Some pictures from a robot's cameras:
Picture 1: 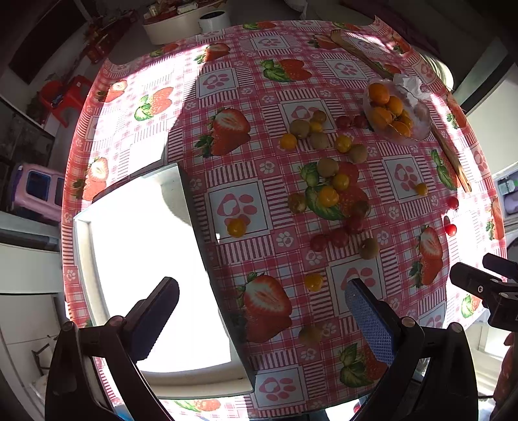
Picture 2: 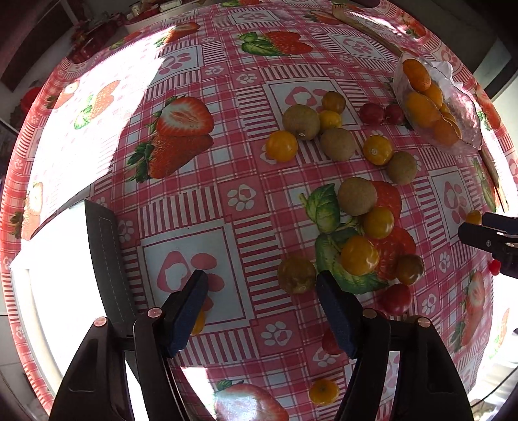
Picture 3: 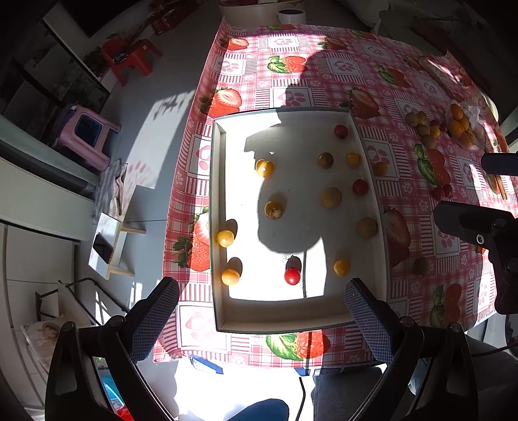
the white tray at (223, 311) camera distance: 234 mm
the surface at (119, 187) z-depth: 981 mm
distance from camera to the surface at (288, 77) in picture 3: 314 mm
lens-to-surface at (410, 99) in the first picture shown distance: 227 mm
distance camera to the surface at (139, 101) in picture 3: 1146 mm
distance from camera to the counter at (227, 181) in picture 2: 135 mm
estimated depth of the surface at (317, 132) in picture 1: 241 mm
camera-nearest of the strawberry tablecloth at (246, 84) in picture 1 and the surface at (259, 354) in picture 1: the surface at (259, 354) in picture 1
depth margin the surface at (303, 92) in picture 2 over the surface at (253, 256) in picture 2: 27 mm
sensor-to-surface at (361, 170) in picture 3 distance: 250 mm
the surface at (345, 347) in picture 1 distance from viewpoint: 202 mm
